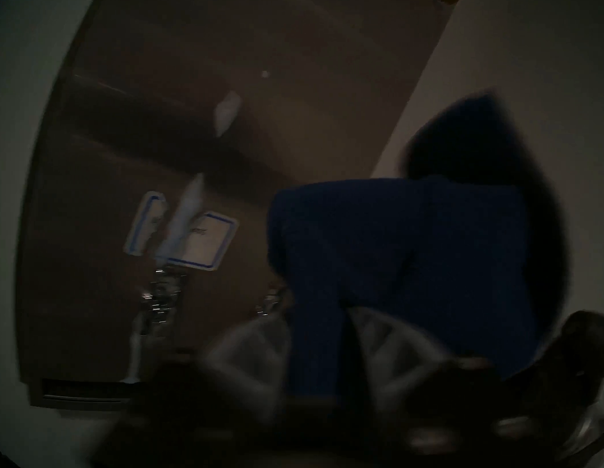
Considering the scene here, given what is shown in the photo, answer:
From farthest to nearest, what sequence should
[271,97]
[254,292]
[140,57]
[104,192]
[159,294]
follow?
[254,292], [159,294], [271,97], [104,192], [140,57]

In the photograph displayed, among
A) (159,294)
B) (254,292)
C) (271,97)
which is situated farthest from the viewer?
(254,292)

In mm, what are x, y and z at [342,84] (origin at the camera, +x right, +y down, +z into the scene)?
(39, -149, 265)

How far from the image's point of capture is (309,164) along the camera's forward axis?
0.29m

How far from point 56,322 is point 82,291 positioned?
0.04m

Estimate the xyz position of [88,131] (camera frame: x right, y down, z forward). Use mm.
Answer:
(-152, -72, 181)

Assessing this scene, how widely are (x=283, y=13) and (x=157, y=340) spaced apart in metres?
0.33

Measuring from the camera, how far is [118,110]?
0.610ft

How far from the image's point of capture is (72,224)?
201mm

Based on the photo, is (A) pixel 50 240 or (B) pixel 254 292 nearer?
(A) pixel 50 240

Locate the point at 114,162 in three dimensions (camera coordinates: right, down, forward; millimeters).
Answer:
(-141, -53, 199)

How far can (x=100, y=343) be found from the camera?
0.827 ft

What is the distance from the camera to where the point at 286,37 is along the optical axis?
22.0cm

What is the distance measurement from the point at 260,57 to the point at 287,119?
0.06m

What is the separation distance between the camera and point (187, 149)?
0.22 metres

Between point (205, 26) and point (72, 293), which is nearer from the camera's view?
point (205, 26)

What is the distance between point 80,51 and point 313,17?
18.5 centimetres

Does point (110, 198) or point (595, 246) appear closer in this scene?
point (110, 198)

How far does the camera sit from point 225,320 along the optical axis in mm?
320

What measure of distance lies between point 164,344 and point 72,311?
99mm

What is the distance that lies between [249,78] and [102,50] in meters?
0.11

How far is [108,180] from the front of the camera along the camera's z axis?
0.20m

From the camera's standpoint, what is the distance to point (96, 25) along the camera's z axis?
153 mm
